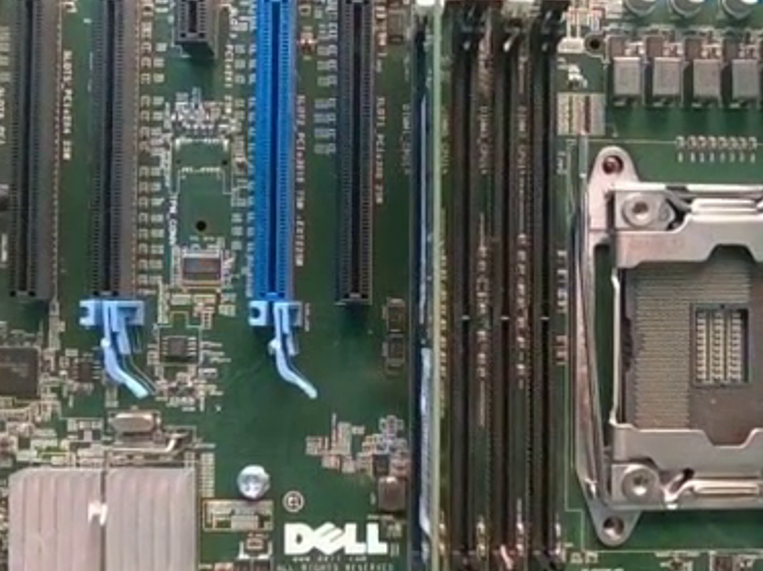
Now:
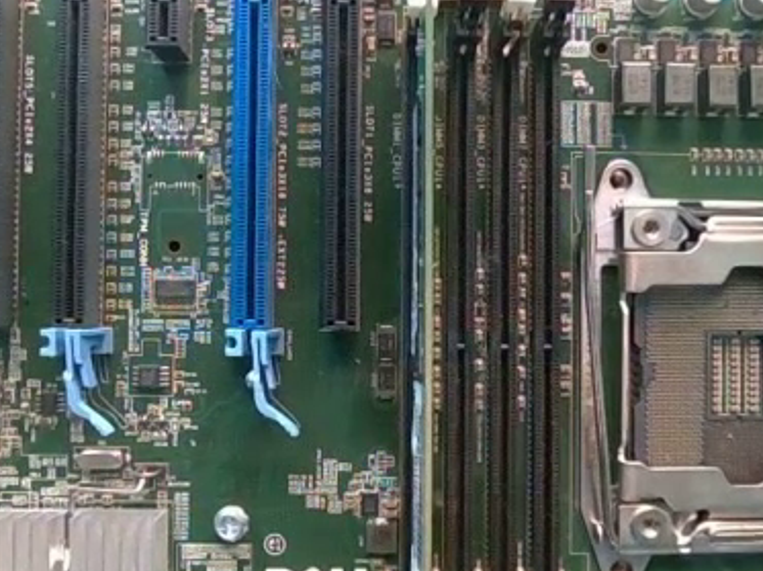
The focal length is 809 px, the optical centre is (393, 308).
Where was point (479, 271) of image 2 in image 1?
[482, 249]
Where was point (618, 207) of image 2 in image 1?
[610, 191]
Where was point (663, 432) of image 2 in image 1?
[651, 398]
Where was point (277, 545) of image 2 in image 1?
[295, 502]
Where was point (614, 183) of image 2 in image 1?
[606, 168]
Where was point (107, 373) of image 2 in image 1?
[139, 343]
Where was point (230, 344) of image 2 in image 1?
[253, 315]
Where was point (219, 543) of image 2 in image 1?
[243, 500]
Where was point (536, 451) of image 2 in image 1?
[535, 415]
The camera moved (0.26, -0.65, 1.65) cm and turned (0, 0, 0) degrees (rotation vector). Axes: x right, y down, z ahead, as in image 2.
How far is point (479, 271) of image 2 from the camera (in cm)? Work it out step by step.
Same point in image 1: (482, 249)
Lens distortion: small
With the camera's turn undone = (482, 249) rotated by (0, 0, 0) degrees = (482, 249)
Disparity in y = 249 - 271 = -22 px
Pixels from centre = 249 - 308 = -59 px
Depth = (focal length * move down - pixels from centre * move ahead) / disparity = (809 * (-0.65) - (-59) * 1.65) / (-22) = (-525.85 - (-97.35)) / (-22) = -428.5 / (-22) = 19.5 cm
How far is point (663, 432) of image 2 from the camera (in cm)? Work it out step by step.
Same point in image 1: (651, 398)
Lens distortion: small
With the camera's turn undone = (651, 398) rotated by (0, 0, 0) degrees = (651, 398)
Disparity in y = 398 - 432 = -34 px
Pixels from centre = 398 - 308 = 90 px
Depth = (focal length * move down - pixels from centre * move ahead) / disparity = (809 * (-0.65) - 90 * 1.65) / (-34) = (-525.85 - 148.5) / (-34) = -674.35 / (-34) = 19.8 cm
